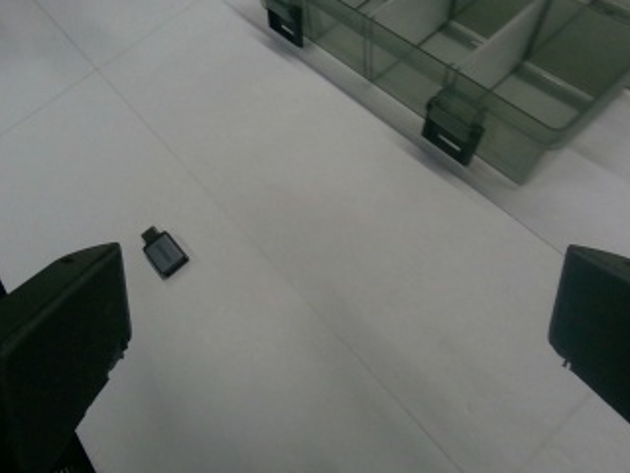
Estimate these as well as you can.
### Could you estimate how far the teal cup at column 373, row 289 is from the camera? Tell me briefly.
I can't find the teal cup in this picture.

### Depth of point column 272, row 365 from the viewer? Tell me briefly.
17.8 cm from the camera.

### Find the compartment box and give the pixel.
column 493, row 69

